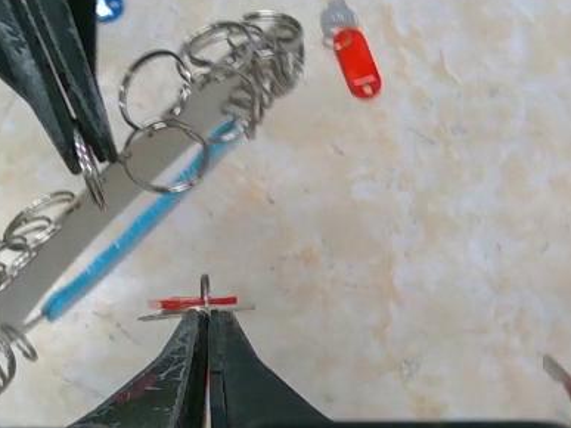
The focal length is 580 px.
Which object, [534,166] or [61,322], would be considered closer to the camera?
[61,322]

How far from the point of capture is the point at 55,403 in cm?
30.3

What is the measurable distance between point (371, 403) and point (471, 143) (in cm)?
17.5

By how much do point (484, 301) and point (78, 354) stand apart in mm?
242

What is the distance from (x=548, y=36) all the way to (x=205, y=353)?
385 mm

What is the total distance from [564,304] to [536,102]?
0.132 m

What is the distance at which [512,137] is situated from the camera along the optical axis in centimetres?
39.0

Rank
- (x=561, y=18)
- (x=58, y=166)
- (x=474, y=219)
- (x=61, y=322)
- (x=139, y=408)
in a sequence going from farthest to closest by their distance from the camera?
(x=561, y=18)
(x=474, y=219)
(x=58, y=166)
(x=61, y=322)
(x=139, y=408)

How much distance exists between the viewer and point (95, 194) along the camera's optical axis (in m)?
0.140

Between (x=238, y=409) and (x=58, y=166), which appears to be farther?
(x=58, y=166)

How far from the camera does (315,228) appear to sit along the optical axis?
1.157 feet

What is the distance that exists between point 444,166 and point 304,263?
111 mm

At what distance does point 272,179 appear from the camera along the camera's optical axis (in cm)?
35.5

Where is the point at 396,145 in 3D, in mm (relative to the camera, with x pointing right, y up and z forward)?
(69, 43, 375)

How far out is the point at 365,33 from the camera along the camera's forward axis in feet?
1.279

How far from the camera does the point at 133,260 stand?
1.082 feet

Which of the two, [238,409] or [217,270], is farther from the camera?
[217,270]

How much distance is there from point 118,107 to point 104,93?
0.013 metres

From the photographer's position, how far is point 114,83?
0.352 meters

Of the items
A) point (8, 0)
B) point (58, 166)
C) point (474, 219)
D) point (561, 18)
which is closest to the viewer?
point (8, 0)

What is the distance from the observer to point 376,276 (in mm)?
352

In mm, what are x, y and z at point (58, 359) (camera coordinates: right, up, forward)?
(-127, -81, 309)

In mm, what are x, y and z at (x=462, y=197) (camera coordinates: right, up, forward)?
(110, 10, 374)
